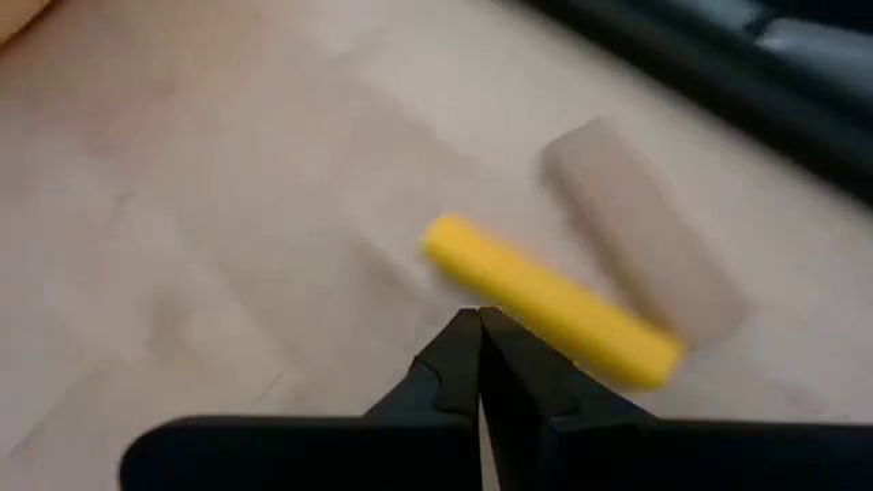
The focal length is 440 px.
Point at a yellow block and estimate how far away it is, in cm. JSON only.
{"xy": [589, 329], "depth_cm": 12.6}
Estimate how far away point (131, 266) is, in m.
0.173
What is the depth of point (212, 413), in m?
0.155
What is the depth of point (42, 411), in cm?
16.0
